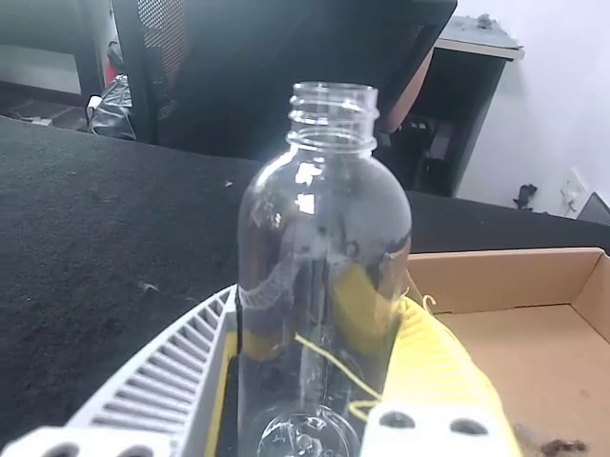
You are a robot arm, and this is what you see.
<question>Depth difference? the spot at pixel column 520, row 115 vs. the spot at pixel column 259, row 99.
[1] 64.0 centimeters [2] 107.7 centimeters</question>
<answer>[2]</answer>
<question>Which of the spot at pixel column 585, row 330 and the spot at pixel column 428, row 96 is at the greater distance from the camera?
[1] the spot at pixel column 585, row 330 [2] the spot at pixel column 428, row 96</question>
<answer>[2]</answer>
<question>Please compare the spot at pixel column 568, row 206 and the spot at pixel column 214, row 237 and say which is nearer to the camera.
[1] the spot at pixel column 568, row 206 [2] the spot at pixel column 214, row 237</question>
<answer>[2]</answer>
<question>I want to know how far the spot at pixel column 147, row 236 is from the camera.
[1] 33.5 centimeters [2] 68.8 centimeters [3] 16.4 centimeters [4] 8.0 centimeters</question>
<answer>[1]</answer>
<question>If you stretched a string from the spot at pixel column 568, row 206 straight to the spot at pixel column 214, row 237, how long would it be?
[1] 534.2 centimeters [2] 166.9 centimeters [3] 298.6 centimeters</question>
<answer>[2]</answer>
